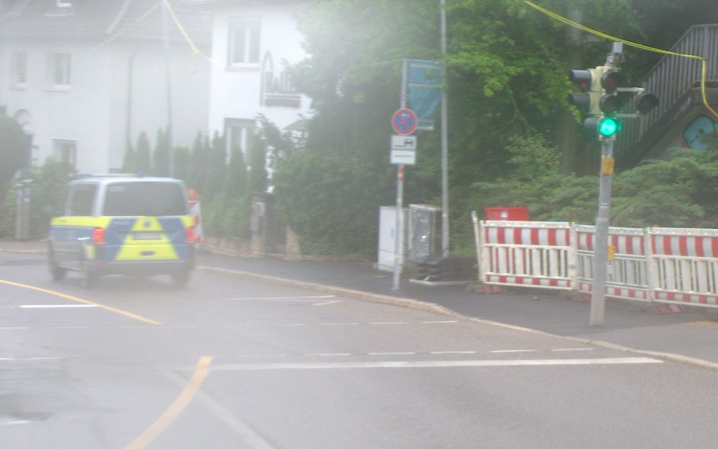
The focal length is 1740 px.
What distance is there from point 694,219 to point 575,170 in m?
4.91

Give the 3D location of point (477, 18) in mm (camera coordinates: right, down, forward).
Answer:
(2158, -3737, 31780)

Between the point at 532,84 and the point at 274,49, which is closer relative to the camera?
the point at 532,84

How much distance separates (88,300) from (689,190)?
30.6 feet

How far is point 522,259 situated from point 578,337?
6.44m

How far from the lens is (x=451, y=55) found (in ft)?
95.8

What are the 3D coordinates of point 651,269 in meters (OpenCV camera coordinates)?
(3.95, 0.61, 23.44)

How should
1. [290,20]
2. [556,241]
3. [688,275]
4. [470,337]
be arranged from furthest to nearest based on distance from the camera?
[290,20] > [556,241] > [688,275] > [470,337]

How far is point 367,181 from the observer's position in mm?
36053

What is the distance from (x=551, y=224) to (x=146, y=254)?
714cm

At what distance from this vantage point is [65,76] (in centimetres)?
5681

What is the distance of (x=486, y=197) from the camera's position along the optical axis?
30747 mm

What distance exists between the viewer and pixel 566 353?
728 inches

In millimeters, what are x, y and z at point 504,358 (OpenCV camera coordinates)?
(1523, 1389, 18070)

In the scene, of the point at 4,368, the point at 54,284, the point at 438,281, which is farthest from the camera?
the point at 54,284

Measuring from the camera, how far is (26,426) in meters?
12.2

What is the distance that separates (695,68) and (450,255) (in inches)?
241

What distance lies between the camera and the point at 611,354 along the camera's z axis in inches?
732

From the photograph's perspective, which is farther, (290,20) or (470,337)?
(290,20)

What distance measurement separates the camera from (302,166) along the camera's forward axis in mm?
36796

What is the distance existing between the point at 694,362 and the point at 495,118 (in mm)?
12655

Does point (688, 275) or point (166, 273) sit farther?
point (166, 273)

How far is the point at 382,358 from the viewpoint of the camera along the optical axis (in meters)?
17.7
